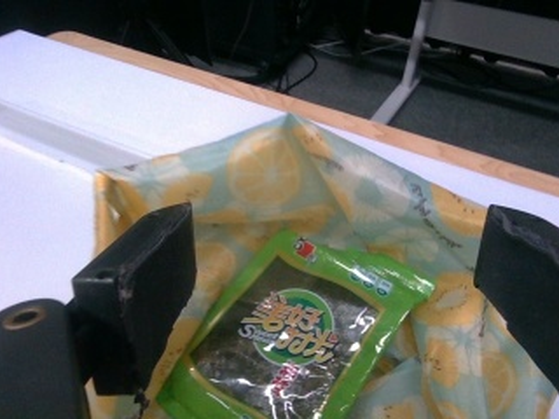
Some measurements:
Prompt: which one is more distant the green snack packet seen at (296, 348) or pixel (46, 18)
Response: pixel (46, 18)

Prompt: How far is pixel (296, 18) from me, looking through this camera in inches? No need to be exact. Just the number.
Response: 76

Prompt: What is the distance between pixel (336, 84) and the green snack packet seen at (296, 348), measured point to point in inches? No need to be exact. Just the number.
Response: 67

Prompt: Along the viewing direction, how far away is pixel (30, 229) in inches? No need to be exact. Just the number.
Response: 13

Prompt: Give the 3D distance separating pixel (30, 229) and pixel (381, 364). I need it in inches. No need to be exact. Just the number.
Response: 12

